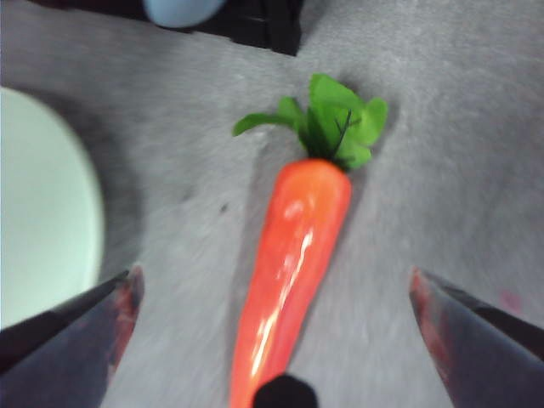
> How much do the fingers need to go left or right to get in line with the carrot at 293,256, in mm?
Right: 7 mm
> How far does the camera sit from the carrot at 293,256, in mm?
Approximately 183 mm
